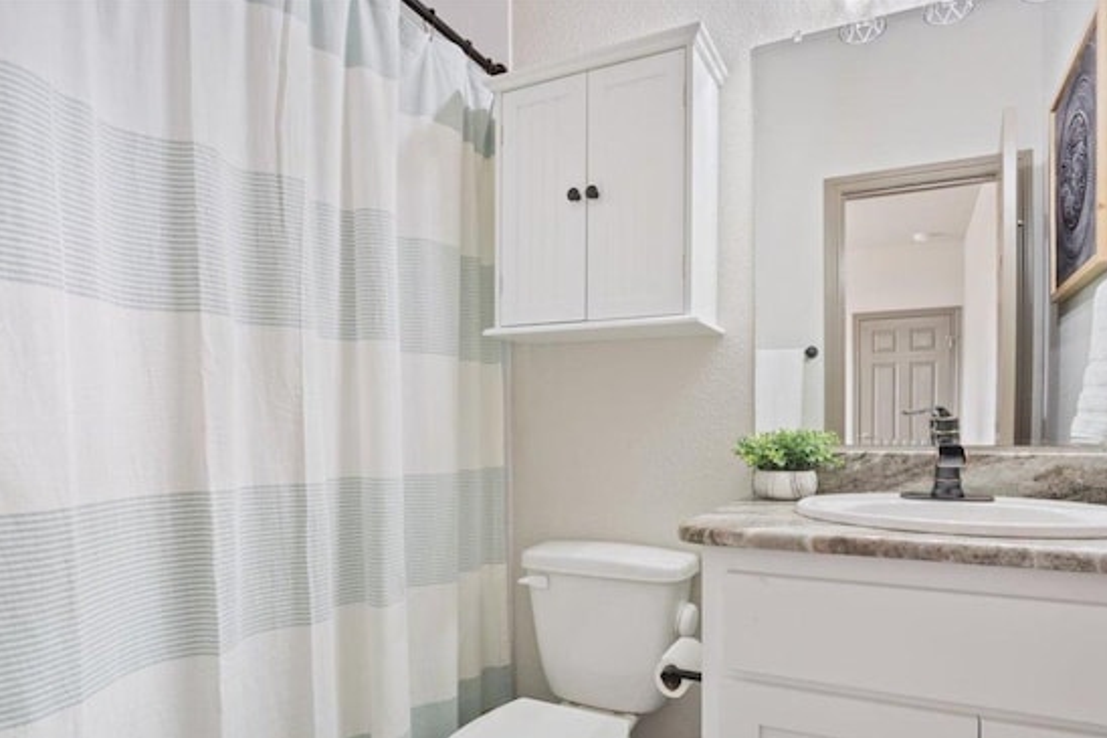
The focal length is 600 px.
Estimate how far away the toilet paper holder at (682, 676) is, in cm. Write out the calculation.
Edges: (660, 672), (701, 682)
Real size ≈ 9.2 cm
Apparent size = √((701 − 660)² + (682 − 672)²) = 42 px
Depth = focal length × real size / apparent size = 600 × 9.2 / 42 = 131.4 cm
